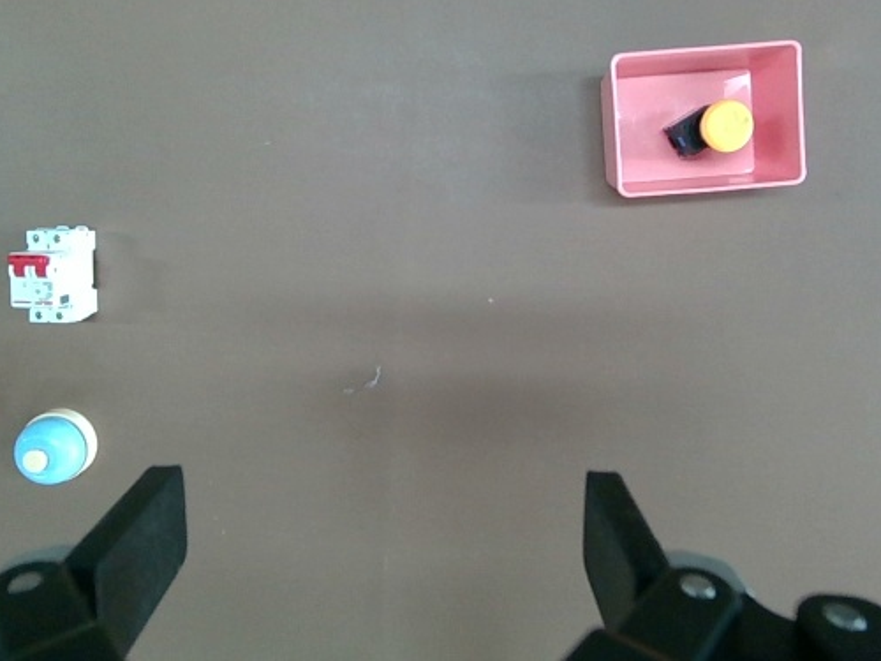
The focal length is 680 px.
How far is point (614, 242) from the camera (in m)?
0.592
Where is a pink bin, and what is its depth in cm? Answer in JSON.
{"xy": [652, 87], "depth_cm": 57.9}
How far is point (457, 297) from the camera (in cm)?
59.9
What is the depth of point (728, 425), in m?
0.603
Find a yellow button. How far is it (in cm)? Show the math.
Pixel: (726, 122)
Opposite edges: (700, 126), (753, 126)
Size in the image = 753 - 700 = 53 px
Real size ≈ 4.0 cm
Depth = focal length · real size / size in the image = 680 · 4.0 / 53 = 51.3 cm
